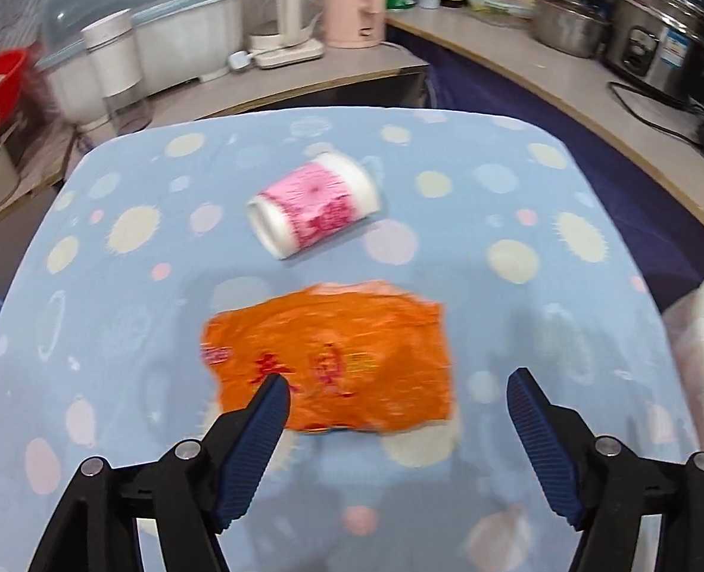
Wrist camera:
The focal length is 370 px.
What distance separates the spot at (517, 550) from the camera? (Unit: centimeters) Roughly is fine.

Roughly 16 centimeters from the viewpoint.

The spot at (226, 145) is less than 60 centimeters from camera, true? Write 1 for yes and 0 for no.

1

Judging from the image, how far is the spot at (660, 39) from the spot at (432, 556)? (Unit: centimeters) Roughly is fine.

About 87 centimeters apart.

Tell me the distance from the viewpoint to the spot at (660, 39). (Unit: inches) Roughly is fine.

The depth is 15 inches.

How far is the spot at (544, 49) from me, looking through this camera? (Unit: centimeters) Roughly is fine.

Roughly 58 centimeters from the viewpoint.

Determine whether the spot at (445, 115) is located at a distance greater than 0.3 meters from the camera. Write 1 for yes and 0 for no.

1

